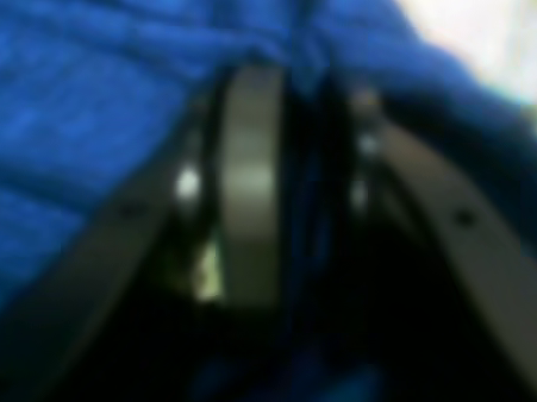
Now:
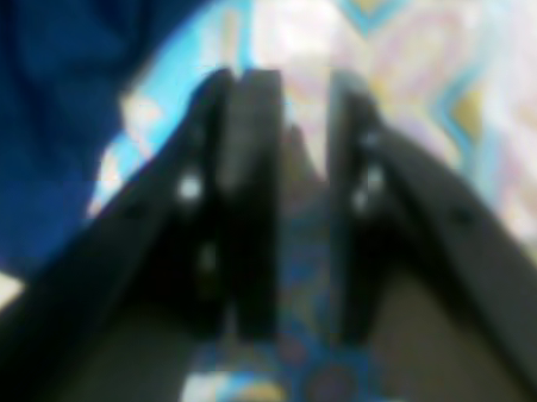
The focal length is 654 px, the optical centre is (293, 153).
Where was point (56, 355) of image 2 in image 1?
on the gripper
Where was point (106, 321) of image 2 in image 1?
on the gripper
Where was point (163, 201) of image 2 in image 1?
on the gripper
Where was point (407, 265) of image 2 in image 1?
on the gripper
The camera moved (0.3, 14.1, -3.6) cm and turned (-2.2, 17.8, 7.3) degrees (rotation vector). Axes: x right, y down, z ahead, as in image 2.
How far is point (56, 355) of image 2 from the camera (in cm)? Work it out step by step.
Same point in image 1: it moves with the camera, so can't triangulate
Estimated depth: about 6.1 cm
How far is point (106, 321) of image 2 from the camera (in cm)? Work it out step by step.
Same point in image 1: it moves with the camera, so can't triangulate
Estimated depth: about 6.6 cm
